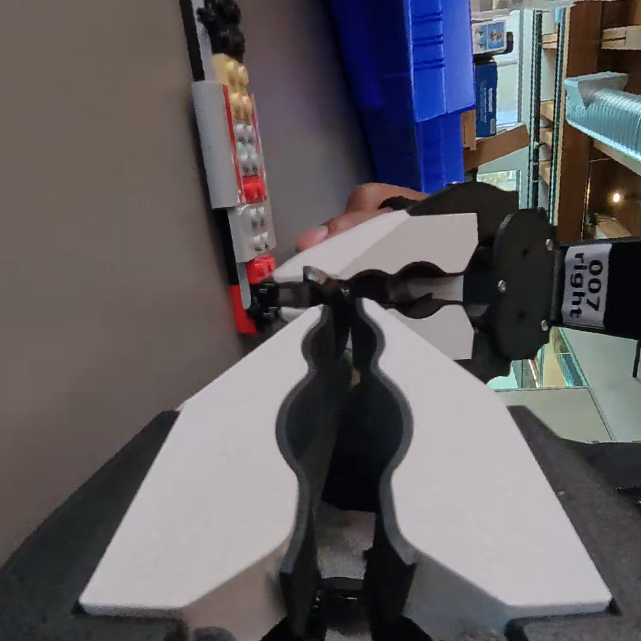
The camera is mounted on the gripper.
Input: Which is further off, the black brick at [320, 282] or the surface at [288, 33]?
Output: surface at [288, 33]
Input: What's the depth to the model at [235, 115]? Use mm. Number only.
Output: 157
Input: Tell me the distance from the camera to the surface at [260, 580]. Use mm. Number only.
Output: 66
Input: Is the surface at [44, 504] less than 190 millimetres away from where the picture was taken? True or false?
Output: True
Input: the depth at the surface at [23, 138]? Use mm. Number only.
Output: 91
